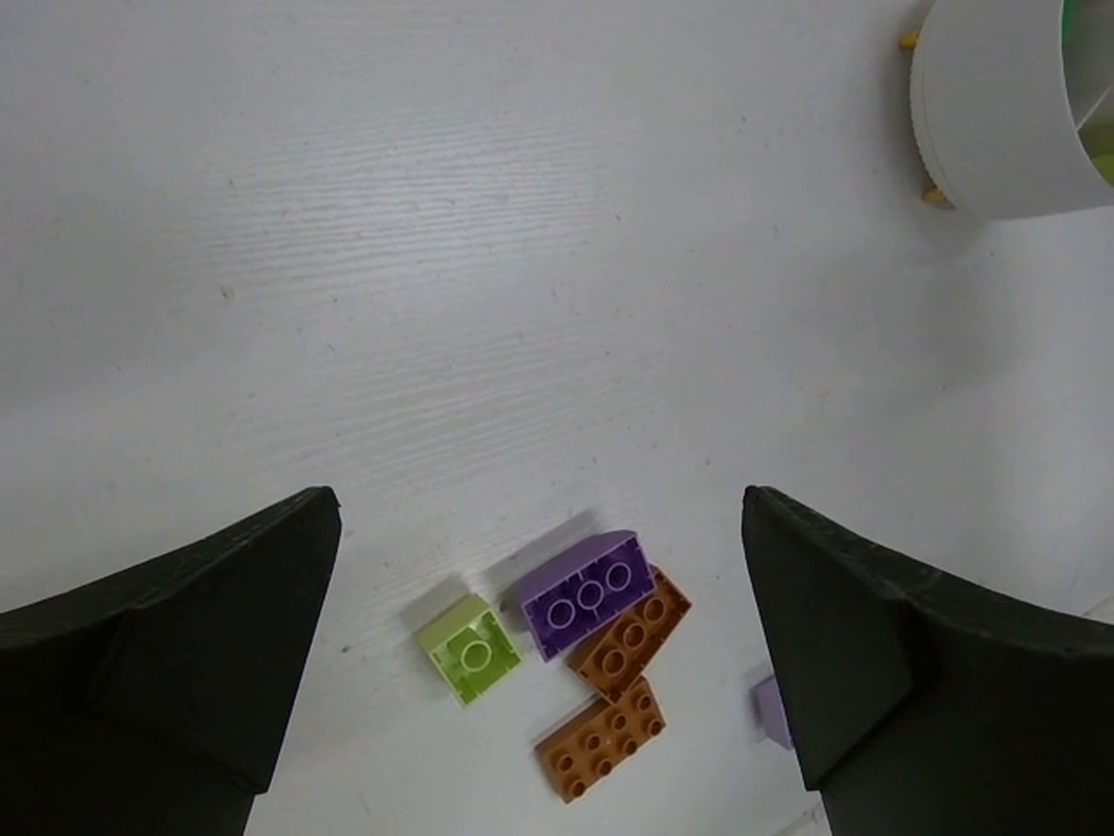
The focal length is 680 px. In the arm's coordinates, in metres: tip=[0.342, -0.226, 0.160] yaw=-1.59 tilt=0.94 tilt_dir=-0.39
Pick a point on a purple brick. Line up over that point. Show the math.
Purple brick: at (570, 596)
Going straight down, the gripper lands at: (387, 456)
Gap right in the picture ≈ 0.076 m
Gap up in the picture ≈ -0.065 m
Picture right, in the arm's axes = (cos(yaw), sin(yaw)) = (cos(-1.59), sin(-1.59)) = (-0.019, -1.000)
Picture up, in the arm's axes = (-sin(yaw), cos(yaw)) = (1.000, -0.019)
Move = gap right * picture right + gap up * picture up = 0.076 * (-0.019, -1.000) + (-0.065) * (1.000, -0.019) = (-0.066, -0.075) m
New position = tip + move = (0.342, -0.226) + (-0.066, -0.075) = (0.276, -0.301) m
Length of the move = sqrt((-0.066)^2 + (-0.075)^2) = 0.100 m
Lined up before moving (within 0.02 m)? 0.100 >= 0.02, so no
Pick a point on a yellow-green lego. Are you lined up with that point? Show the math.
Yellow-green lego: at (465, 640)
Going straight down, the gripper lands at: (387, 456)
Gap right in the picture ≈ 0.027 m
Gap up in the picture ≈ -0.076 m
Picture right, in the arm's axes = (cos(yaw), sin(yaw)) = (cos(-1.59), sin(-1.59)) = (-0.019, -1.000)
Picture up, in the arm's axes = (-sin(yaw), cos(yaw)) = (1.000, -0.019)
Move = gap right * picture right + gap up * picture up = 0.027 * (-0.019, -1.000) + (-0.076) * (1.000, -0.019) = (-0.077, -0.026) m
New position = tip + move = (0.342, -0.226) + (-0.077, -0.026) = (0.265, -0.252) m
Length of the move = sqrt((-0.077)^2 + (-0.026)^2) = 0.081 m
Lined up (within 0.02 m)? 0.081 >= 0.02, so no
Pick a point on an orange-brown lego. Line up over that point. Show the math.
Orange-brown lego: at (582, 753)
Going straight down, the gripper lands at: (387, 456)
Gap right in the picture ≈ 0.090 m
Gap up in the picture ≈ -0.146 m
Picture right, in the arm's axes = (cos(yaw), sin(yaw)) = (cos(-1.59), sin(-1.59)) = (-0.019, -1.000)
Picture up, in the arm's axes = (-sin(yaw), cos(yaw)) = (1.000, -0.019)
Move = gap right * picture right + gap up * picture up = 0.090 * (-0.019, -1.000) + (-0.146) * (1.000, -0.019) = (-0.148, -0.087) m
New position = tip + move = (0.342, -0.226) + (-0.148, -0.087) = (0.194, -0.313) m
Length of the move = sqrt((-0.148)^2 + (-0.087)^2) = 0.172 m
Lined up before moving (within 0.02 m)? 0.172 >= 0.02, so no
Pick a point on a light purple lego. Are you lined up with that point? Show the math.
Light purple lego: at (763, 688)
Going straight down, the gripper lands at: (387, 456)
Gap right in the picture ≈ 0.209 m
Gap up in the picture ≈ -0.140 m
Picture right, in the arm's axes = (cos(yaw), sin(yaw)) = (cos(-1.59), sin(-1.59)) = (-0.019, -1.000)
Picture up, in the arm's axes = (-sin(yaw), cos(yaw)) = (1.000, -0.019)
Move = gap right * picture right + gap up * picture up = 0.209 * (-0.019, -1.000) + (-0.140) * (1.000, -0.019) = (-0.144, -0.206) m
New position = tip + move = (0.342, -0.226) + (-0.144, -0.206) = (0.198, -0.432) m
Length of the move = sqrt((-0.144)^2 + (-0.206)^2) = 0.251 m
Lined up (within 0.02 m)? 0.251 >= 0.02, so no
